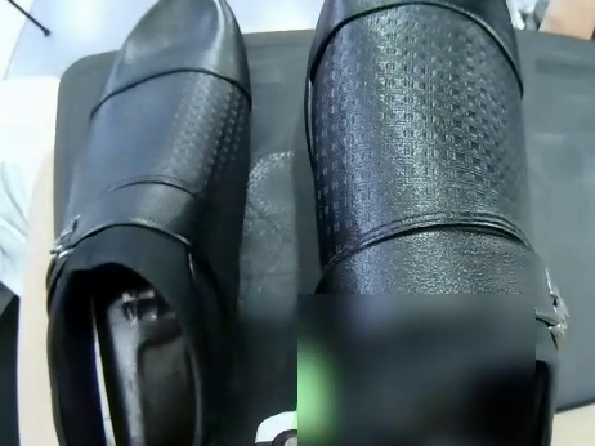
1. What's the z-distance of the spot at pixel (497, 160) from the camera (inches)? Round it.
5
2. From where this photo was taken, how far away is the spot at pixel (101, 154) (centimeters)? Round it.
20
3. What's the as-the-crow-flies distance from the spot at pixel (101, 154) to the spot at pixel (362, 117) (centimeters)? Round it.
13
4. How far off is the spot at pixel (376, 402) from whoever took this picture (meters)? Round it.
0.08
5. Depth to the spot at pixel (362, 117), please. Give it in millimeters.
130
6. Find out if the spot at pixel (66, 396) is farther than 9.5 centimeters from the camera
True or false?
true
